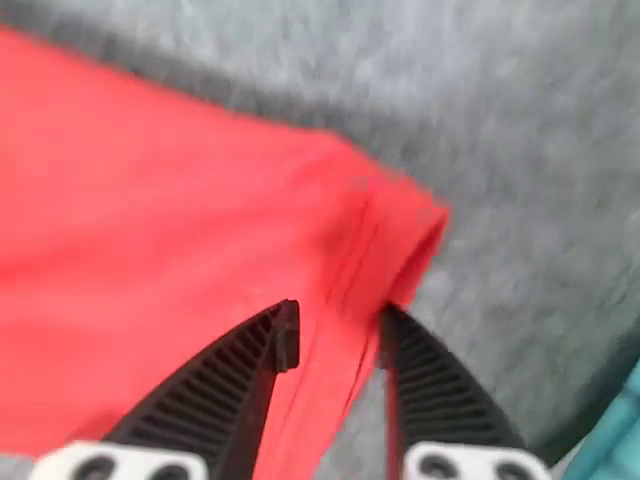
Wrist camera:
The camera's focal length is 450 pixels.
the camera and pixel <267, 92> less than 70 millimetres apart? No.
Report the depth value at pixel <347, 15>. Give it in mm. Approx. 144 millimetres.
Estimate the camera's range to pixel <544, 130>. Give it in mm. Approx. 156 millimetres.
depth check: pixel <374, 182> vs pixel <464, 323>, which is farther Pixel <464, 323>.
